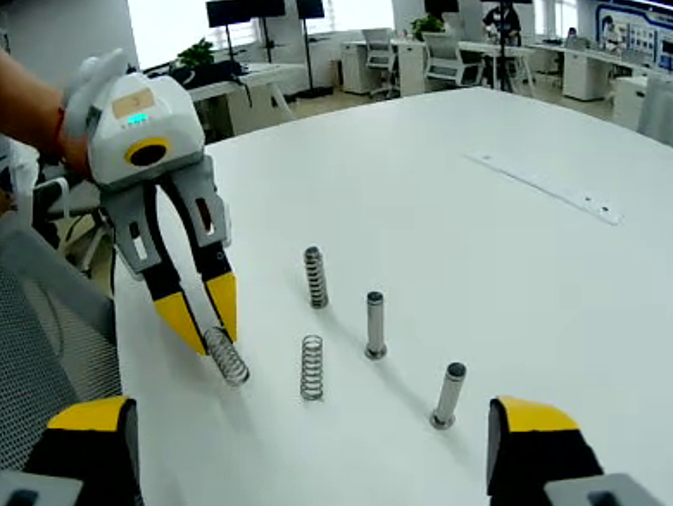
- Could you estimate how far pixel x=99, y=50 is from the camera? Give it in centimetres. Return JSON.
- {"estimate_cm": 315.1}
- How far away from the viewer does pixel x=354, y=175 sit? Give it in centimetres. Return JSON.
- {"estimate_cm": 57.3}
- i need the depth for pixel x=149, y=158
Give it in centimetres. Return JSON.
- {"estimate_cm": 19.5}
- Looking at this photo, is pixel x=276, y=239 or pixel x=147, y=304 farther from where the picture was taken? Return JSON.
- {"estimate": "pixel x=276, y=239"}
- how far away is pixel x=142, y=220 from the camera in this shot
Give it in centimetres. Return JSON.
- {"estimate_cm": 22.5}
